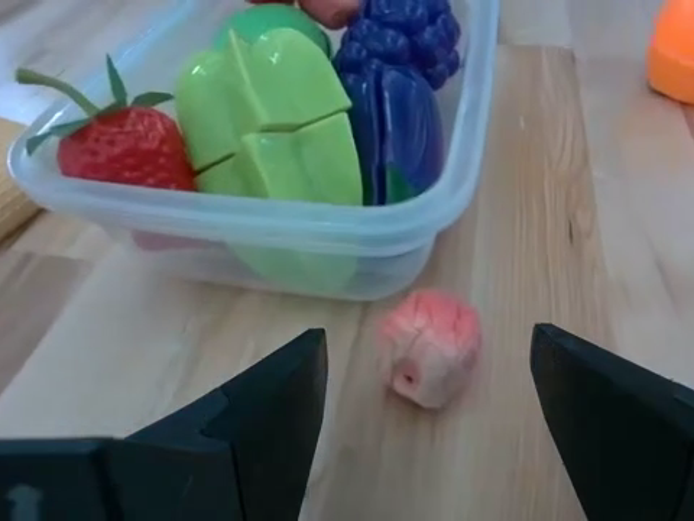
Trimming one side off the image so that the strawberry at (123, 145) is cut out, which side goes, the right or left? Left.
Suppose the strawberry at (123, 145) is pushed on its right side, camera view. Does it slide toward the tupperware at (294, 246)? No.
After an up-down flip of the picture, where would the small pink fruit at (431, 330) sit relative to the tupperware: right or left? Right.
